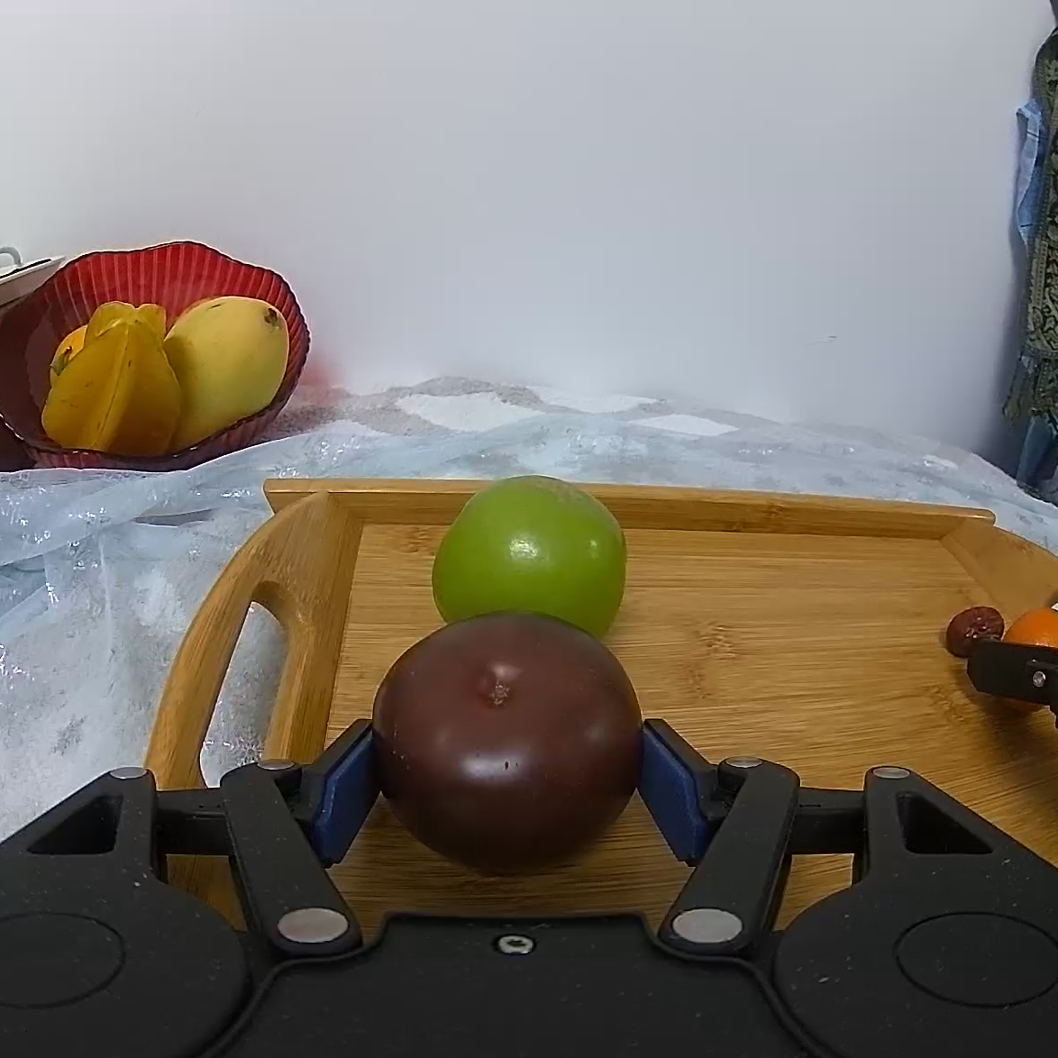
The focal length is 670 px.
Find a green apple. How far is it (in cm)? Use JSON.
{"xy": [529, 553], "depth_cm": 18.4}
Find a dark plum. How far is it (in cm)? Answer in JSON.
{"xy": [505, 739], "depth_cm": 12.3}
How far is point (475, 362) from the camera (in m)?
0.555
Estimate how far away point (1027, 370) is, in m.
0.521
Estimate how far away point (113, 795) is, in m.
0.084
